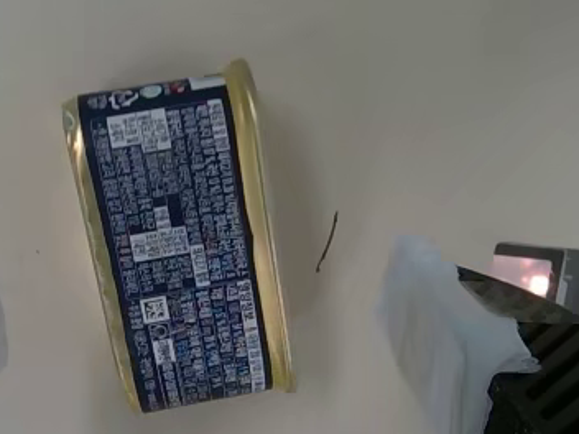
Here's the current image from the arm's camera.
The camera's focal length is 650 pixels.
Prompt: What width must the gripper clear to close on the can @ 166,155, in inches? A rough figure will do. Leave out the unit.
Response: 2

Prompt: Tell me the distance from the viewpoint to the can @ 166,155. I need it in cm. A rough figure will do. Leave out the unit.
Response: 17

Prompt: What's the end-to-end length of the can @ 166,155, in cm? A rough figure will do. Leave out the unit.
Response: 9

